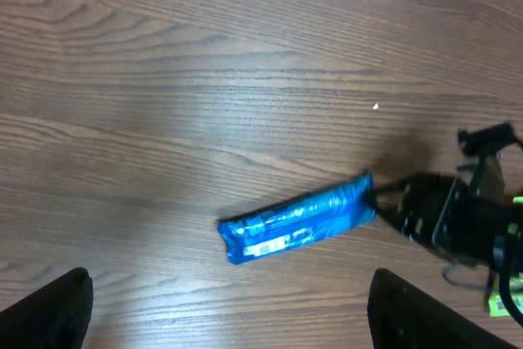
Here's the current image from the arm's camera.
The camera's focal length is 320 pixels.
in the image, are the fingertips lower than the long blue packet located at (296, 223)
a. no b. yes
b
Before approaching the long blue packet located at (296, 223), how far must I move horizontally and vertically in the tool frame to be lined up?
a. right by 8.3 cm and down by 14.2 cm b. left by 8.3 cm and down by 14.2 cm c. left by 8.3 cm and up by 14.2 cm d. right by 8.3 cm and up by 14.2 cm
a
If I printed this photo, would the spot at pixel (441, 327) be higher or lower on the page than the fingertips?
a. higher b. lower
b
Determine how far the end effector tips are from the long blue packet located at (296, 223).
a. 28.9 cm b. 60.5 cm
a
